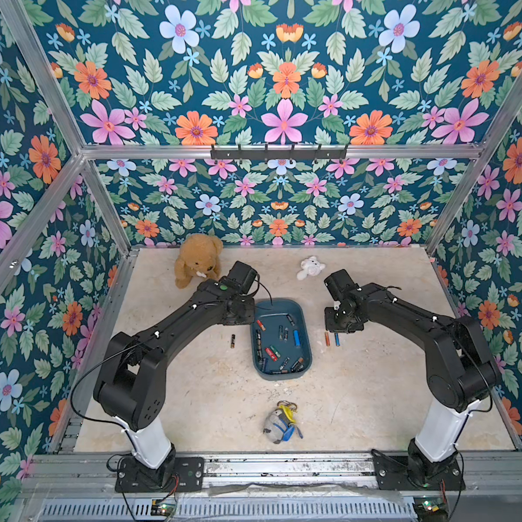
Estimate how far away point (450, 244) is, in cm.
114.5
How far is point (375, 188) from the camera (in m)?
1.075
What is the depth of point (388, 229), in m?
1.213
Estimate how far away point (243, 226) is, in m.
1.196
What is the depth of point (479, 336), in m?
0.513
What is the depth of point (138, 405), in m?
0.464
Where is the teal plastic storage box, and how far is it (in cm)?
(281, 333), 98.2 cm
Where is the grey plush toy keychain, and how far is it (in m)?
(279, 426), 0.778 m
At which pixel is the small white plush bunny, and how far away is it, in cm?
(310, 266), 112.0 cm
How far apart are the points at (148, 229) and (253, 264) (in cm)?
42.6
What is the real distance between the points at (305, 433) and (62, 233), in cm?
86.1
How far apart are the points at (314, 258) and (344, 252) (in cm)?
14.9
